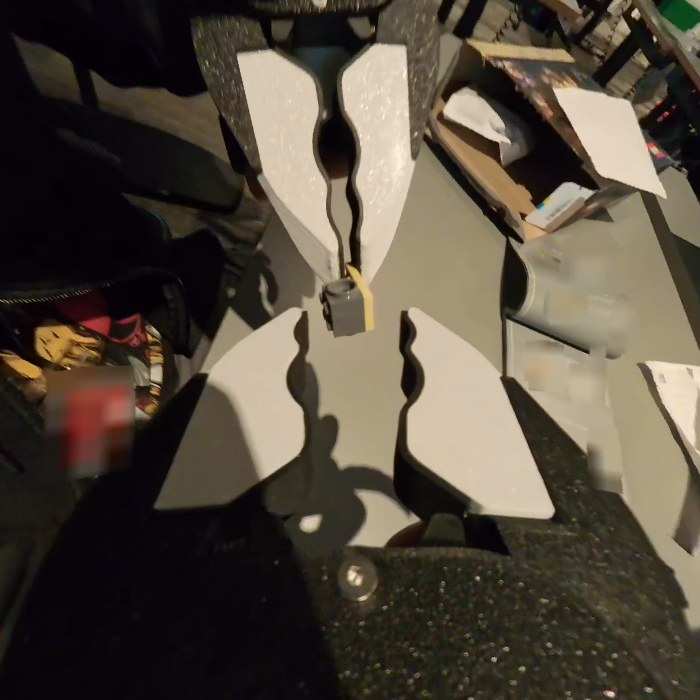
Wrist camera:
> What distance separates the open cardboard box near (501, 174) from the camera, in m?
That's 0.465m.
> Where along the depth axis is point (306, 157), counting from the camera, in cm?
Close to 13.1cm.
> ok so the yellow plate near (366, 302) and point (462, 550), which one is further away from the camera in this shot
It would be the yellow plate near (366, 302).
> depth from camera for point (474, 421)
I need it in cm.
Approximately 8.0cm.
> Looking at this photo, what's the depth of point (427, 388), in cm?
Around 8.9cm.
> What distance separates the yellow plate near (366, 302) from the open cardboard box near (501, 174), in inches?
Somewhere around 17.7in.
